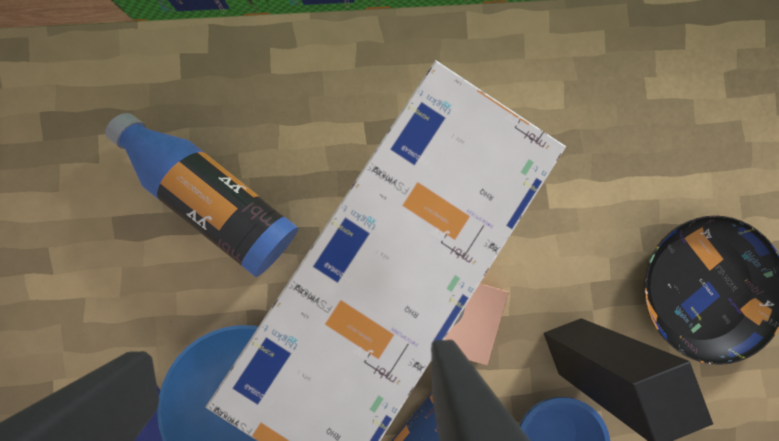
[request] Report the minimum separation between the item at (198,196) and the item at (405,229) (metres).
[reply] 0.045
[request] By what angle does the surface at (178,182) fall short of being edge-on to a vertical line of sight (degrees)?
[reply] 88
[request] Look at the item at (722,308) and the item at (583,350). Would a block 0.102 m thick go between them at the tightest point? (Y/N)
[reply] N
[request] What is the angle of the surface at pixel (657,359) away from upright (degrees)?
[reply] 0
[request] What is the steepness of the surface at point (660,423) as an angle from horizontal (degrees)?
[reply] 0
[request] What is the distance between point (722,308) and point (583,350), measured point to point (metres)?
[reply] 0.189
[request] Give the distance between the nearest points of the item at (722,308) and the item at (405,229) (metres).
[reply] 0.198
